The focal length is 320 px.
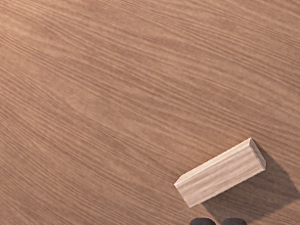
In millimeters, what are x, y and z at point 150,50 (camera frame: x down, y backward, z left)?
(-51, -261, 1)

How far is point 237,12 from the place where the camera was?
231mm

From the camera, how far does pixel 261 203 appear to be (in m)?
0.24

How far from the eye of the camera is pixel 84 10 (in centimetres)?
28.1

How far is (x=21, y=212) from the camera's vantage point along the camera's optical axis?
0.35 meters

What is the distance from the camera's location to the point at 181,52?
251 millimetres

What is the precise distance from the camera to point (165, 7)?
25.2 centimetres

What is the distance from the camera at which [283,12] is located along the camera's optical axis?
0.714ft

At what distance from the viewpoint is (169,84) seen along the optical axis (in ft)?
0.85
